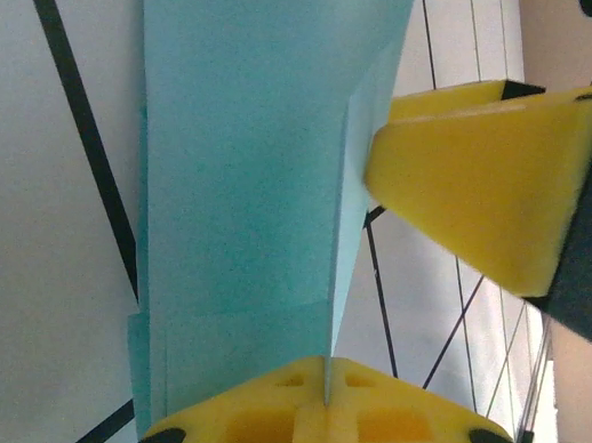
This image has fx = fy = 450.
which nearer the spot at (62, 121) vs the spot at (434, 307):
The spot at (62, 121)
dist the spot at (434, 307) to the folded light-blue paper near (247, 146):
6 in
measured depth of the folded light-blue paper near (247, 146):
5 in
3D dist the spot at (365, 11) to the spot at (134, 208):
5 in
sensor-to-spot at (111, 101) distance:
4 in
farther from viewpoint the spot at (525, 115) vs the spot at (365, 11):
The spot at (365, 11)
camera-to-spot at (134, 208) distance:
4 in
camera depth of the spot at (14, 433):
3 in
